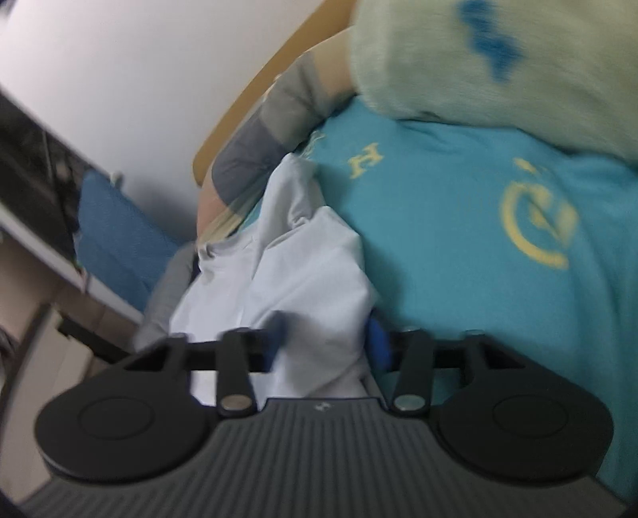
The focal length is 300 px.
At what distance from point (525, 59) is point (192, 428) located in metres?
0.19

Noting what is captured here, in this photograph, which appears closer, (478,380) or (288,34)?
(478,380)

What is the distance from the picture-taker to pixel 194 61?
0.70m

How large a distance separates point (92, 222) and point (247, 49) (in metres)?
0.86

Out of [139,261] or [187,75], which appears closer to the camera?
[187,75]

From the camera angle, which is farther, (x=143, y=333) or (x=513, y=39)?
(x=143, y=333)

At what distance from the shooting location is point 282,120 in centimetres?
44.9

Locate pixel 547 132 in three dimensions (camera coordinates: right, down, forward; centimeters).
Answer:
(12.4, -6.6, 11.9)

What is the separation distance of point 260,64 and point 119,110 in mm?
550

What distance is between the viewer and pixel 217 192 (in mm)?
524

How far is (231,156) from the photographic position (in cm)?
50.4

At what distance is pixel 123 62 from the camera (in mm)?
664

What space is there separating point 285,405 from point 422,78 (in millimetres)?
202

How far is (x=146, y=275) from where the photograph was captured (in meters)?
1.01

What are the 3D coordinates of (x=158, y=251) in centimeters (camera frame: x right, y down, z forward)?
(-57.4, 0.3, 91.0)

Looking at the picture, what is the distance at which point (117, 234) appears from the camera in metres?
0.90

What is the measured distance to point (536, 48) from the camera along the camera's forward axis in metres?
0.09
